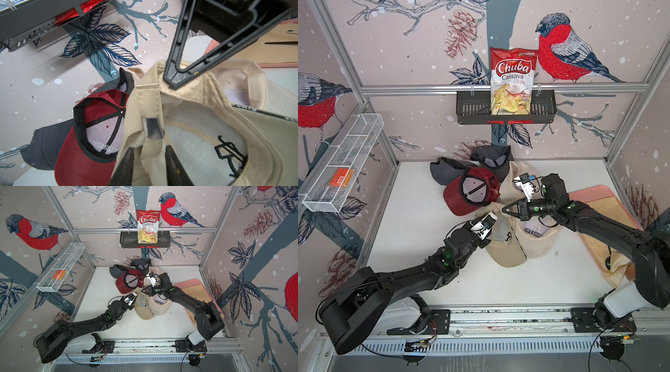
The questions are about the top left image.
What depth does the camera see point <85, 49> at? 47.3 centimetres
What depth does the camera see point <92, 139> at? 31.5 centimetres
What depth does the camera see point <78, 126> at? 28.7 centimetres
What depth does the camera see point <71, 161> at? 26.0 centimetres
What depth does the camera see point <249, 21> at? 6.7 centimetres
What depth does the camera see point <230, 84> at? 29.2 centimetres
